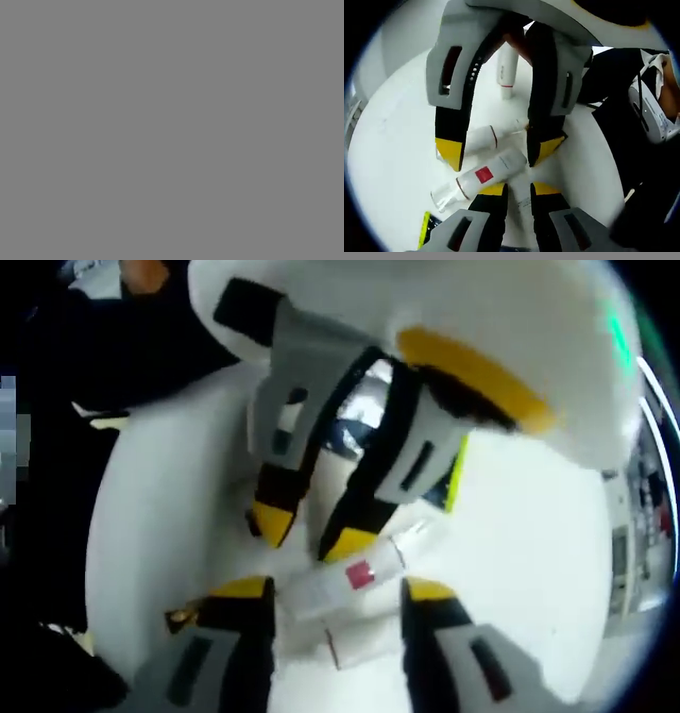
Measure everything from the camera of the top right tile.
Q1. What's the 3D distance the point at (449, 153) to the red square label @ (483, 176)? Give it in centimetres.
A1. About 4.7 cm

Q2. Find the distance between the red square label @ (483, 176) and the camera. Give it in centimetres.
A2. About 10.3 cm

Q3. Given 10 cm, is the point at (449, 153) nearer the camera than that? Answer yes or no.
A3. Yes

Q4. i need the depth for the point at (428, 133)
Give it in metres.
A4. About 0.150 m

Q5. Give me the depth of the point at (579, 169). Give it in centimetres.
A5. About 15.7 cm

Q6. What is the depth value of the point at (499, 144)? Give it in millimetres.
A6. About 162 mm

